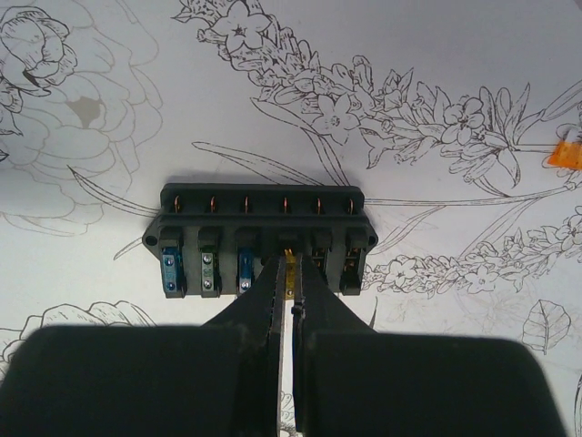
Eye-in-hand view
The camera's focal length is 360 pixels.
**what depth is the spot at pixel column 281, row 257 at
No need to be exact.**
139 mm.

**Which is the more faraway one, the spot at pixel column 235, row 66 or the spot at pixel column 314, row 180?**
The spot at pixel column 314, row 180.

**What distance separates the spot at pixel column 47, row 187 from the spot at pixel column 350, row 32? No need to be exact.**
149 mm.

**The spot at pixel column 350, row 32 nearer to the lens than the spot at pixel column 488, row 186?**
Yes.

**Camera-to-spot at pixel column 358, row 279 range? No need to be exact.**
167 mm.

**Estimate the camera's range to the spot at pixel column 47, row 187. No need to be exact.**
160 mm.

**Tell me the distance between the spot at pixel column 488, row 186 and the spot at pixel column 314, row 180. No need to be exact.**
92 mm.

